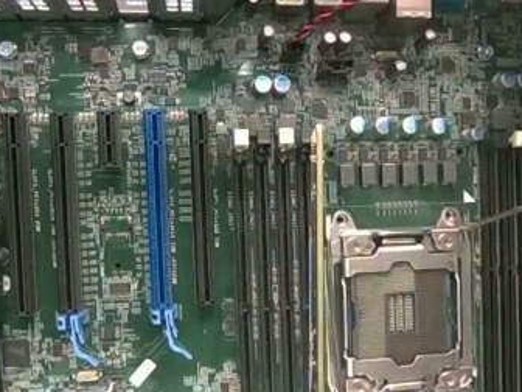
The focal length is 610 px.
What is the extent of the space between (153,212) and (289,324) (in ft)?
0.274

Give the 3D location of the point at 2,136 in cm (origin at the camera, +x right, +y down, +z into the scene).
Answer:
(-11.3, -2.6, 27.4)

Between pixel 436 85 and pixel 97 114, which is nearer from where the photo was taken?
pixel 97 114

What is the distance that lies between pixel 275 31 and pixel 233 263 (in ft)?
0.368

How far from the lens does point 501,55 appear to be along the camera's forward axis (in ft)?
1.021

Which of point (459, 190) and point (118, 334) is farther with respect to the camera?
point (459, 190)

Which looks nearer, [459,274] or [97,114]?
[97,114]

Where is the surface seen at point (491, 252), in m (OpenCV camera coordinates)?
(0.117, 0.029, 0.303)

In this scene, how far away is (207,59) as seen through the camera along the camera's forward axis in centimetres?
29.3

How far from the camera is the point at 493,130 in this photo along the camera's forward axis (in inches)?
12.05

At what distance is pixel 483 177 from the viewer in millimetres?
304

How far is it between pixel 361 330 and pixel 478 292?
0.213ft

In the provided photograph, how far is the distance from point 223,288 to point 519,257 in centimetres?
15.2

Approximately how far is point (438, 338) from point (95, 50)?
0.215m

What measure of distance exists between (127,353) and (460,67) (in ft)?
0.705

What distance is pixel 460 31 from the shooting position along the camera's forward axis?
0.309m

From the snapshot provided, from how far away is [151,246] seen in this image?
0.281 metres

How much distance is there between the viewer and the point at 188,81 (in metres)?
0.292

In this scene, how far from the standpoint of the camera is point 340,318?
0.968 feet

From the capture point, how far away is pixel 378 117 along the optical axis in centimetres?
30.2

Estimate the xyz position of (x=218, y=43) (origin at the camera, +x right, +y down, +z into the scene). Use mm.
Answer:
(-20, -71, 294)
